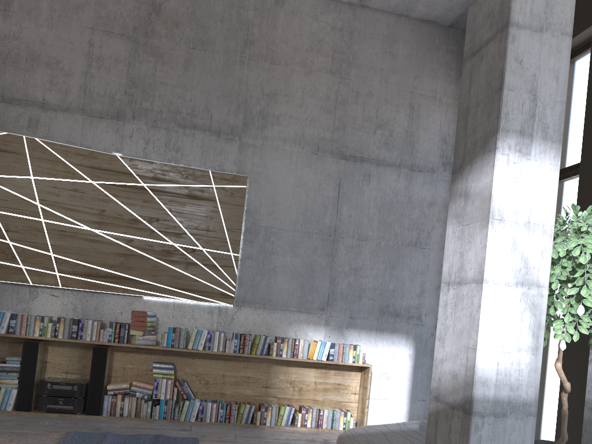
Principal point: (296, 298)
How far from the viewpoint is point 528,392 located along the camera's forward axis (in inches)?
111

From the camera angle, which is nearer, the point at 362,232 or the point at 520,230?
the point at 520,230

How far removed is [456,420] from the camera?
2906mm

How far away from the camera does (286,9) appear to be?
237 inches

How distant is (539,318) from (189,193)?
13.5ft

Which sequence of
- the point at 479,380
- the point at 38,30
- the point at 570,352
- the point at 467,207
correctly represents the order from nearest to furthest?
the point at 479,380
the point at 467,207
the point at 570,352
the point at 38,30

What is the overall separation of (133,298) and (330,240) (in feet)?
7.85

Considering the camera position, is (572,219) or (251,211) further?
(251,211)

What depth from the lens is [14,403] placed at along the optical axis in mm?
5213

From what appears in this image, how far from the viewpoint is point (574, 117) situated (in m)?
5.10

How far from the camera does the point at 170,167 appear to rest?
5.72 m

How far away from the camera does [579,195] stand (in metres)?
4.48

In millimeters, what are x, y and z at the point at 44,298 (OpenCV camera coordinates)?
(-2719, -4, 5488)

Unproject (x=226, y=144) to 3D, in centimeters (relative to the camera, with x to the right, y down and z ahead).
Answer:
(-81, -179, 588)

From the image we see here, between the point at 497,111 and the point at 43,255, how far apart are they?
4590mm

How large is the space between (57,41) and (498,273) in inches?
209

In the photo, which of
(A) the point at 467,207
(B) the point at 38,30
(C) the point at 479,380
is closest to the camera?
(C) the point at 479,380

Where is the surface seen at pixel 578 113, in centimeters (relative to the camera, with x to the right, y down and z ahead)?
(282, -185, 506)

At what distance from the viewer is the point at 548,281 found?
2.86 metres

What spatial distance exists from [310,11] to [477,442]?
5427mm

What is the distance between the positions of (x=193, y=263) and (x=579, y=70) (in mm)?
4495

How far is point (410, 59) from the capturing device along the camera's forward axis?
20.8 ft

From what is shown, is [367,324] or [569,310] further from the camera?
[367,324]
